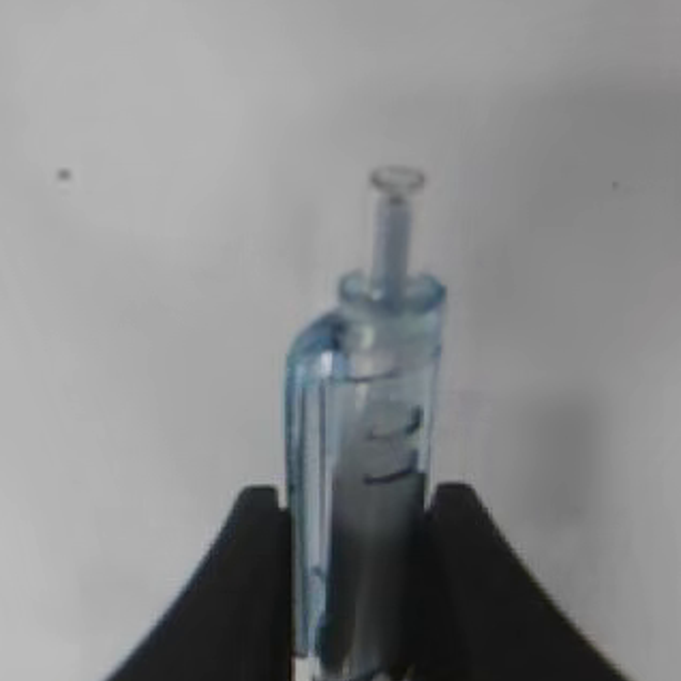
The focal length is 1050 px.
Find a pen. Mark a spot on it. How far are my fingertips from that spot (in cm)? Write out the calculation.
Where the fingertips would meet: at (349, 515), depth ≈ 12.1 cm
Pen: at (362, 367), depth ≈ 10.5 cm
Forward = object depth - fingertip depth = 10.5 - 12.1 = -1.6 cm
Right of the fingertips ≈ 0.2 cm
Down from the fingertips ≈ -1.8 cm
Straight-line distance = sqrt(forward^2 + right^2 + down^2) = sqrt((-1.6)^2 + 0.2^2 + (-1.8)^2) = 2.4 cm
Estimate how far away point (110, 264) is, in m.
0.138
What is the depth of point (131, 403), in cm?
14.6
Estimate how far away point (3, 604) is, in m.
0.162
